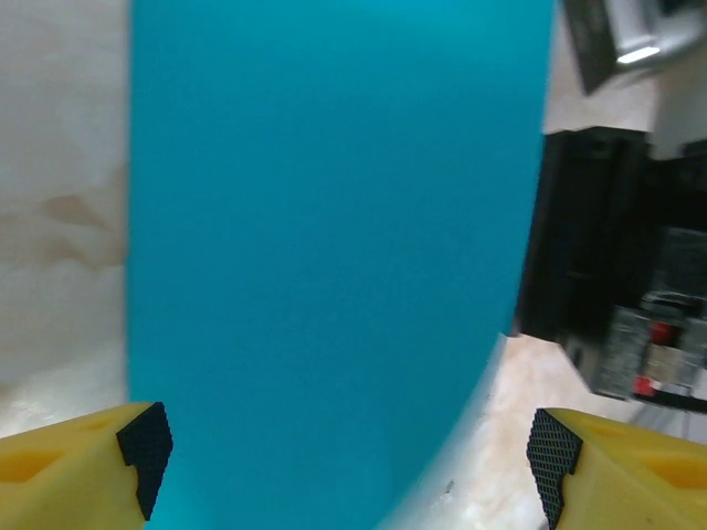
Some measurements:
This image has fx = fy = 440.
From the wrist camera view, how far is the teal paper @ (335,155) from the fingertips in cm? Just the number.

9.5

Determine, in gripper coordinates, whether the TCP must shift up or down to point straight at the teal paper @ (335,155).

up

